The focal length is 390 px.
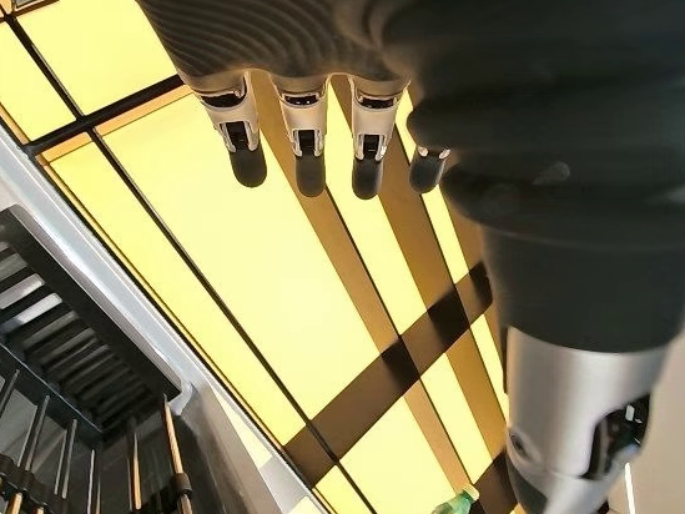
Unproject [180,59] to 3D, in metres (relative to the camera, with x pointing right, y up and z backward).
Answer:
(-0.035, 0.043, -0.087)

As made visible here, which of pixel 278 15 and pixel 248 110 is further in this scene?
pixel 248 110

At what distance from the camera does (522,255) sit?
6.7 cm

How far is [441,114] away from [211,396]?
54.2 cm

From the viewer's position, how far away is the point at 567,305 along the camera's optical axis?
6.6cm

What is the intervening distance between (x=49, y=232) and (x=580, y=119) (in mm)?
530

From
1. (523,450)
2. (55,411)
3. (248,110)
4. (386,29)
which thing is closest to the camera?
(386,29)

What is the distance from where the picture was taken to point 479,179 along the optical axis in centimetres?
6.6

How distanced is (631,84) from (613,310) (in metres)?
0.034

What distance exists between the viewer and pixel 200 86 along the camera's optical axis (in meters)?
0.100

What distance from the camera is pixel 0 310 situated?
15.48 inches

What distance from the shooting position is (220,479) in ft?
1.266

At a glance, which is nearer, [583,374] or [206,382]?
[583,374]

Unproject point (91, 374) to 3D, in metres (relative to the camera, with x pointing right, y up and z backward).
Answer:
(-0.294, -0.139, -0.446)

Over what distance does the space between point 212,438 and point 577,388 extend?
46.2 centimetres

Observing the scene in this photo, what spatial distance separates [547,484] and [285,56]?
109mm

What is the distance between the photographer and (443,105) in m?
0.064

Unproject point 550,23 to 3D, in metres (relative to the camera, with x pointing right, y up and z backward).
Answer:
(0.025, 0.028, -0.050)

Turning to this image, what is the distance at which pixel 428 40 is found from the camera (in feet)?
0.194

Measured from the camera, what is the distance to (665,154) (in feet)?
0.171

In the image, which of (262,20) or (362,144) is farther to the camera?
(362,144)

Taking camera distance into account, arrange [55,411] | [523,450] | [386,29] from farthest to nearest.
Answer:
[55,411] > [523,450] > [386,29]

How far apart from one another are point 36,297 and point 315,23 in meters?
0.481
